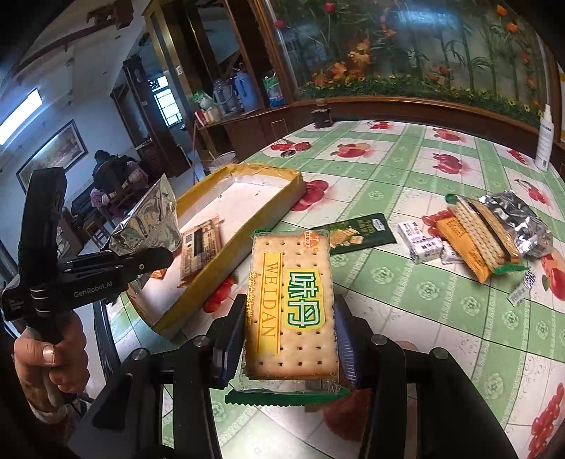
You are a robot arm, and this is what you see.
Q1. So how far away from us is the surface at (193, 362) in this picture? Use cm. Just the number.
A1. 6.1

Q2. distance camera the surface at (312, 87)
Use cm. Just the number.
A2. 118.6

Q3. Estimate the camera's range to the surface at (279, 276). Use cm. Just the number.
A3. 11.8

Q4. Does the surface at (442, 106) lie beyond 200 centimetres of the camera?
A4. No.

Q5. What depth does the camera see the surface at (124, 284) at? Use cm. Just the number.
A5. 12.1

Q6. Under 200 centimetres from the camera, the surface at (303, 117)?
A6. Yes.

